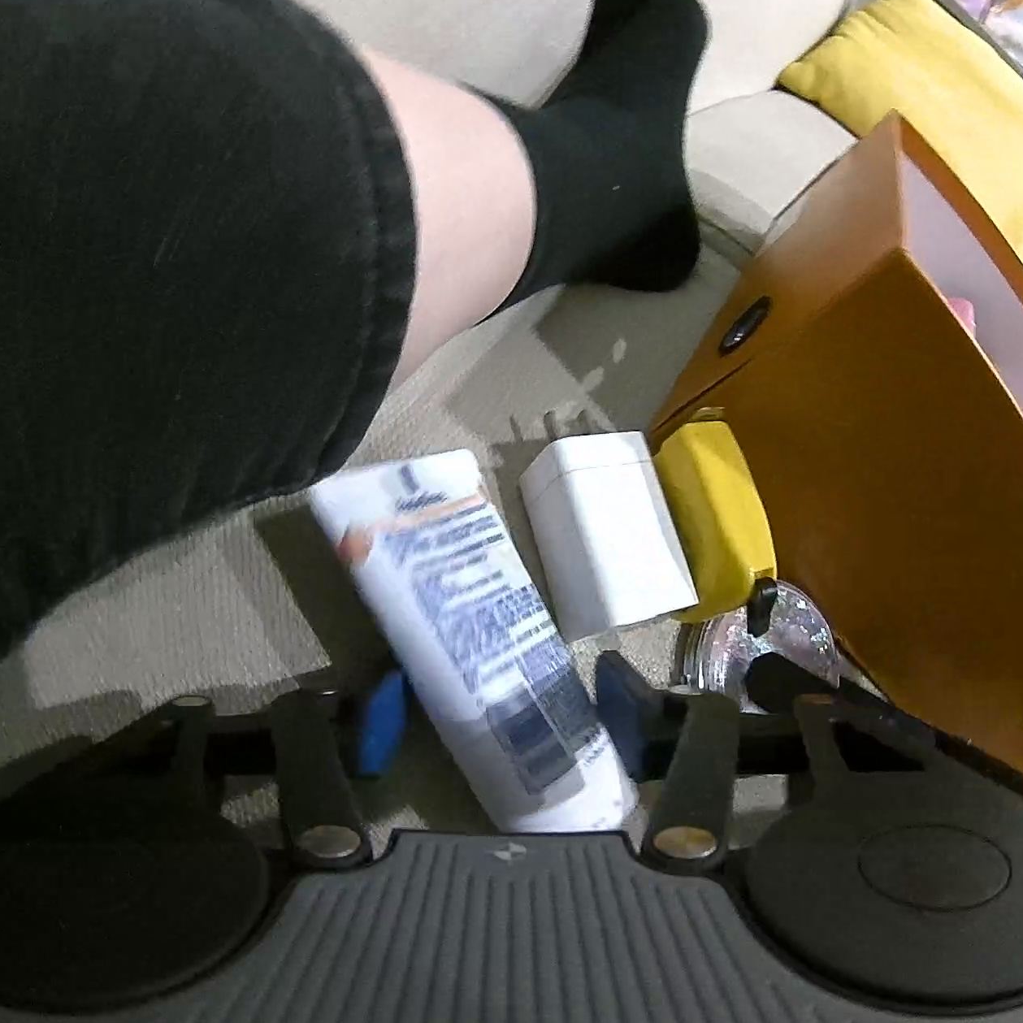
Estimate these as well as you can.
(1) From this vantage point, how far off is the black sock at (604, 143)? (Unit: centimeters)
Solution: About 20.5 centimeters.
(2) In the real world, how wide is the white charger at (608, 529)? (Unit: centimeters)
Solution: About 3.8 centimeters across.
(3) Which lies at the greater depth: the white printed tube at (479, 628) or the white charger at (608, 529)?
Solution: Farther: the white charger
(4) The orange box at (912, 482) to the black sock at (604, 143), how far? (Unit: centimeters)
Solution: I'd say 17.0 centimeters.
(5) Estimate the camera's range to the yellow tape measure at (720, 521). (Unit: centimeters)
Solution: Looks like 15.3 centimeters.
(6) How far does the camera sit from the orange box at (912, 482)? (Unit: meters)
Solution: Roughly 0.142 meters.
